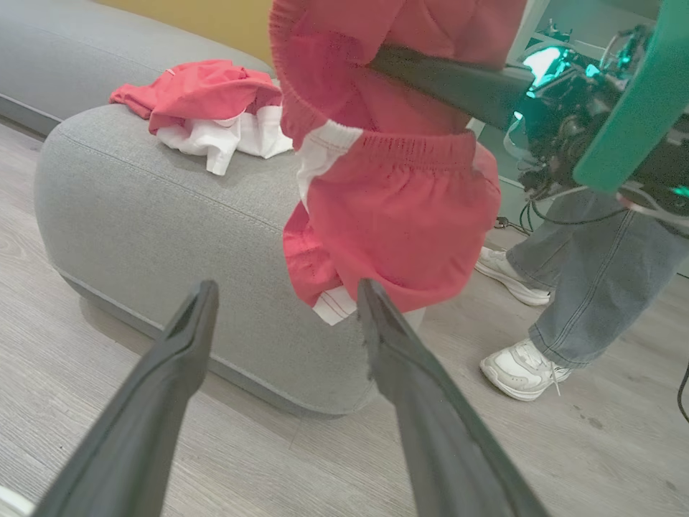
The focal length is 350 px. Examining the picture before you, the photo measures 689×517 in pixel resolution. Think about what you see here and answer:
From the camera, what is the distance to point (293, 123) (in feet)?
0.600

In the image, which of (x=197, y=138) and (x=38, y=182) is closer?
(x=197, y=138)

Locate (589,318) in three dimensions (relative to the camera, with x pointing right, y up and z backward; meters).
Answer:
(0.473, -0.116, -0.738)

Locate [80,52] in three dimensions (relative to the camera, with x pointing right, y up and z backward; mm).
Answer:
(-686, 542, -792)

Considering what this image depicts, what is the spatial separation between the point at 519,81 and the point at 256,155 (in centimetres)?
33.2

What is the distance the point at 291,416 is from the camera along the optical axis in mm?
585

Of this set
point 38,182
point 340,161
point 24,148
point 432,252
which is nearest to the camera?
point 340,161

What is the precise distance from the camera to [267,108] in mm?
423

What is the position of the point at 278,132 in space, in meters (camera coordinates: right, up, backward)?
(-0.087, 0.163, -0.438)

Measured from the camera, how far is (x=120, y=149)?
0.412 meters

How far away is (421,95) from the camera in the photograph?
19.5 centimetres

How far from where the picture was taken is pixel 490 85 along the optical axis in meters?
0.184

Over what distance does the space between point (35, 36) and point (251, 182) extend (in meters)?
0.971

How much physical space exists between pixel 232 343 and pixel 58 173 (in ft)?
1.106

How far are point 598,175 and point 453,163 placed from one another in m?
0.067

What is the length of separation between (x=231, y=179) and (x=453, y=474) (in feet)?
1.323

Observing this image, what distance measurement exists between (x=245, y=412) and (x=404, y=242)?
47.8 centimetres

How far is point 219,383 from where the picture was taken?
22.84 inches

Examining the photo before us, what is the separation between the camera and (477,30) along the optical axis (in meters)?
0.174

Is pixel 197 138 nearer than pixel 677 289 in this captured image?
Yes

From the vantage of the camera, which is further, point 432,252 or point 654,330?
point 654,330

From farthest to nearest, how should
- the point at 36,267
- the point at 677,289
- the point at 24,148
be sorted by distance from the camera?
the point at 677,289 > the point at 24,148 > the point at 36,267

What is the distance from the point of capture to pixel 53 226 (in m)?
0.459
